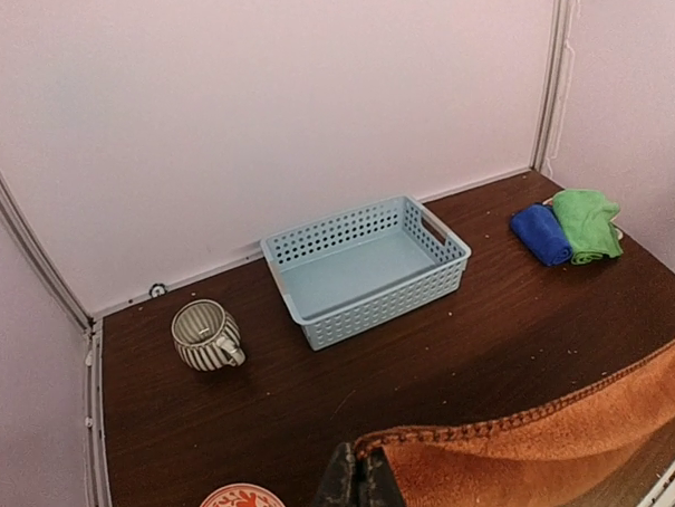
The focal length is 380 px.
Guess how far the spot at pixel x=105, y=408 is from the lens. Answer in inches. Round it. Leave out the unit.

19

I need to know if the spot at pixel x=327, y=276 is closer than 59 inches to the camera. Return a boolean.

true

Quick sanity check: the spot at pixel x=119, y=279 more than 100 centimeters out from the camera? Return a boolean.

false

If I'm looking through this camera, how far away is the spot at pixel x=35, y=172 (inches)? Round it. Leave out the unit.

19

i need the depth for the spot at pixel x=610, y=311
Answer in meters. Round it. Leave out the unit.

0.54

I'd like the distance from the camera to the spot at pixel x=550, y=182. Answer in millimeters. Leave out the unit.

861

